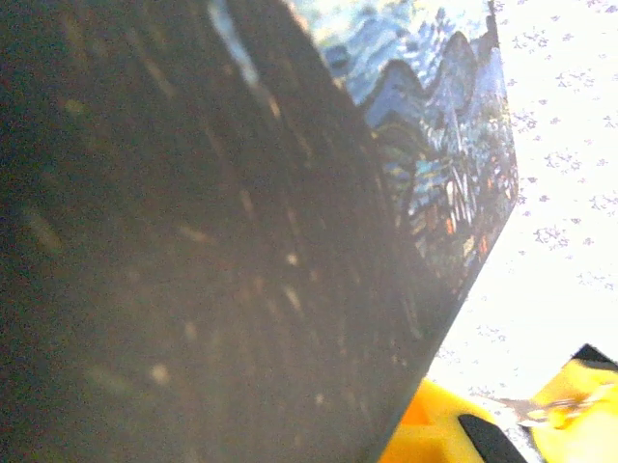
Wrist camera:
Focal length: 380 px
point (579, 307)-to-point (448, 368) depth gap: 109 millimeters
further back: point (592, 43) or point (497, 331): point (497, 331)
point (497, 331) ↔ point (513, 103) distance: 371 millimeters
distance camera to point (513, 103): 583 millimeters
